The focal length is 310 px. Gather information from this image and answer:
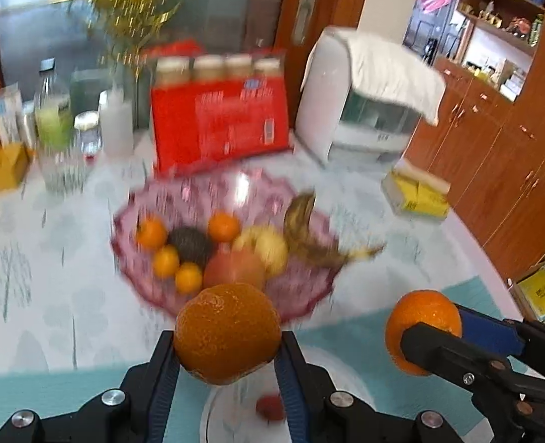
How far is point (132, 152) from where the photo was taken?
558mm

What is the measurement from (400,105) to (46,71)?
0.698 metres

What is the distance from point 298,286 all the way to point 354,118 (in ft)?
1.256

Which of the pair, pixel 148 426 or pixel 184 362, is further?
pixel 184 362

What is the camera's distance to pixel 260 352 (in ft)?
0.331

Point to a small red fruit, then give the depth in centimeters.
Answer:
[268,408], 25.9 centimeters

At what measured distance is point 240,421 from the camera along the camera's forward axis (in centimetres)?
26.4

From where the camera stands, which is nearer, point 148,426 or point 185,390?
point 148,426

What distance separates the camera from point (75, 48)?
0.474 meters

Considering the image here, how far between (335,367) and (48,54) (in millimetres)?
757

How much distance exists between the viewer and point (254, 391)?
292mm

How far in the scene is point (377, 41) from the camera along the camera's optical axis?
51.3 cm

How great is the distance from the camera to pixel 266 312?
10.6 centimetres

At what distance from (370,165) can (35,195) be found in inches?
27.79

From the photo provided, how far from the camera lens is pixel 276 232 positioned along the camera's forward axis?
0.372 meters

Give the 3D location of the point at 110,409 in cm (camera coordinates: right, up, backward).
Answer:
(-4.1, -4.8, -6.1)

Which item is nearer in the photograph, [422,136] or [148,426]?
[148,426]

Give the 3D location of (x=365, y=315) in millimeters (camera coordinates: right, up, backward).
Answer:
(132, -126, -404)
